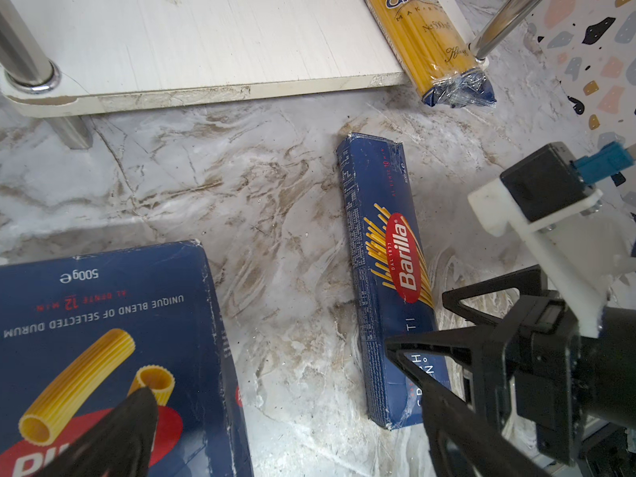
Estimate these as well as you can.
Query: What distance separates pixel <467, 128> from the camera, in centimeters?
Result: 43.1 cm
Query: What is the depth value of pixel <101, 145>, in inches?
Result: 9.0 in
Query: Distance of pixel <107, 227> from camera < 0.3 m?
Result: Yes
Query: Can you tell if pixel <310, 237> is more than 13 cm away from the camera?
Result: Yes
